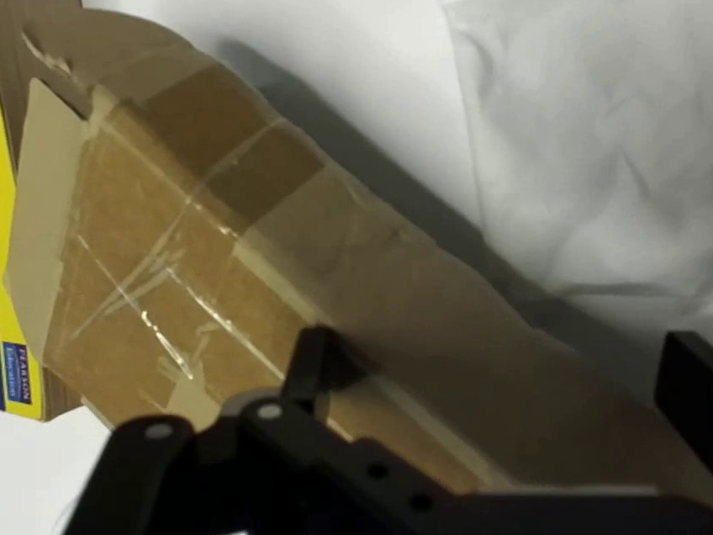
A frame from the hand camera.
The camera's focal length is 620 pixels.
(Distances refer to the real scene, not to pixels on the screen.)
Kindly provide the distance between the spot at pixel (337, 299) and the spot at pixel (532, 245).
7.3 centimetres
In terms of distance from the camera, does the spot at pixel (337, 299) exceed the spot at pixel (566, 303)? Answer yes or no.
no
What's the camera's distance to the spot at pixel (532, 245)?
19.2 centimetres
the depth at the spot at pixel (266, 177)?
16.8 centimetres
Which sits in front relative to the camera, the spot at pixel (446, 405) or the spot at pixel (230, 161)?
the spot at pixel (446, 405)
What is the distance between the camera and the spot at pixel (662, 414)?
15.4 centimetres
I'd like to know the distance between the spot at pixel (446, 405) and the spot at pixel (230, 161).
8.5 centimetres
